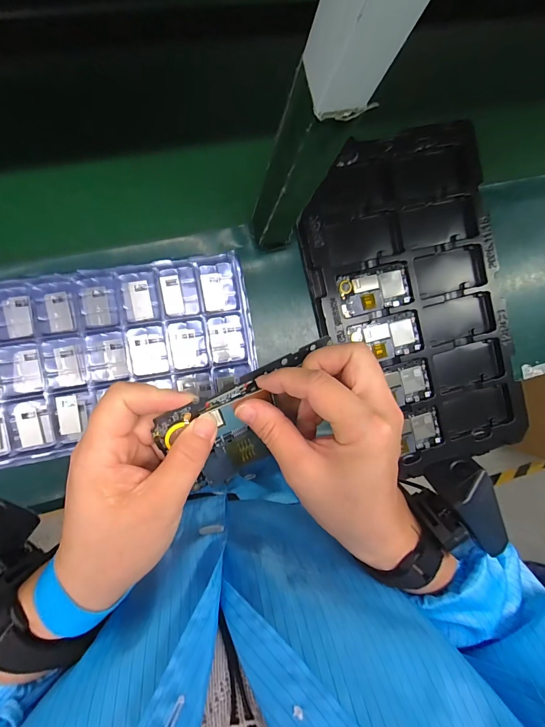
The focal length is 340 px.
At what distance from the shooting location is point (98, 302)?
1.346 ft

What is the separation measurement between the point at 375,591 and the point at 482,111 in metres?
0.924

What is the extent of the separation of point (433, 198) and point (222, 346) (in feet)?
1.503

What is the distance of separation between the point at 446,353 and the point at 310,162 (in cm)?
43.1

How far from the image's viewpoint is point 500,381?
0.633 metres

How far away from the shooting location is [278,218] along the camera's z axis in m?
0.429

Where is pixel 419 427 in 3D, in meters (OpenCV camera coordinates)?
(0.256, 0.112, 0.603)

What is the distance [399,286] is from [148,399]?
514 millimetres

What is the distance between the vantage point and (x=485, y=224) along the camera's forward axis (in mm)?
604

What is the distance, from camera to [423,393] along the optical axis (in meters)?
0.603

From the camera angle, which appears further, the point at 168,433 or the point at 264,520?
the point at 264,520

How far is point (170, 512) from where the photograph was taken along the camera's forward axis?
18.1 centimetres

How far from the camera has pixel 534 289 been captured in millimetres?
659

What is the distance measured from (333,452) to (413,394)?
0.470 metres

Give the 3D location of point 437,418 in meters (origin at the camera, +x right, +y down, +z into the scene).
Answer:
(0.292, 0.098, 0.611)

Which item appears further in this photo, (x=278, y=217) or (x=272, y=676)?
(x=278, y=217)

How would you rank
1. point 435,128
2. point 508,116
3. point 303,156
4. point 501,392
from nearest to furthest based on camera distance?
point 303,156
point 435,128
point 501,392
point 508,116

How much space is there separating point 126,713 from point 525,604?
0.251m

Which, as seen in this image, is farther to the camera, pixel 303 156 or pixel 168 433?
pixel 303 156

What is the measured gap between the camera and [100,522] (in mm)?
172

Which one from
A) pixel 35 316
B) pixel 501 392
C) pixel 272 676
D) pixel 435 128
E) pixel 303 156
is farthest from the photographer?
pixel 501 392

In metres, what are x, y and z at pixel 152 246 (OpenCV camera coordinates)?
(-0.182, -0.178, 0.522)

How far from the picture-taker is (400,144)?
565 mm
